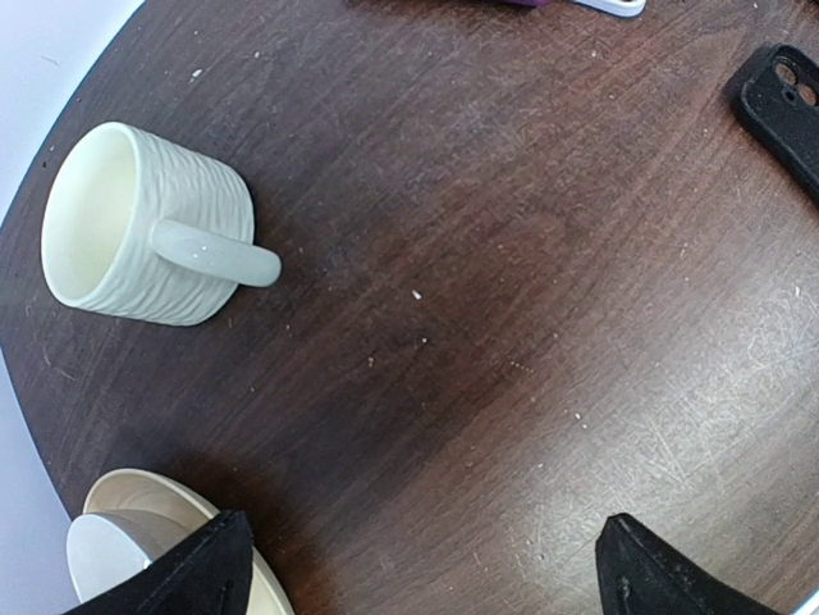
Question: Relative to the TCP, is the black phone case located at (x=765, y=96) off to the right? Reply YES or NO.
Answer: YES

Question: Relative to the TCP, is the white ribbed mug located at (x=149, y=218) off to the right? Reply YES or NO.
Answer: NO

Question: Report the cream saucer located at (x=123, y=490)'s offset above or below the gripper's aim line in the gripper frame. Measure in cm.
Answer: 10.0 cm down

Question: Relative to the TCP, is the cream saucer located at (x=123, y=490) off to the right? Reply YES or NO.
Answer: NO

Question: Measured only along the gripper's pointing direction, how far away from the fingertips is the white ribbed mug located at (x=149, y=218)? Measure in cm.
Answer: About 9.3 cm

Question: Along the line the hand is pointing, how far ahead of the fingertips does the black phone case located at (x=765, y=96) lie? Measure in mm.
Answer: About 126 mm

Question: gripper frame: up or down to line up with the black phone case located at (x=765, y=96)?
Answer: Up

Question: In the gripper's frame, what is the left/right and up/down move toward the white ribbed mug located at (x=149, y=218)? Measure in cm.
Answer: 11.6 cm left / 6.3 cm up

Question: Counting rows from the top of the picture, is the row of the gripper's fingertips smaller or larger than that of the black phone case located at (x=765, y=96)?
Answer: Larger

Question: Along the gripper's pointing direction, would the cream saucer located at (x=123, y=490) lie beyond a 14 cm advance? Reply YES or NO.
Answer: NO

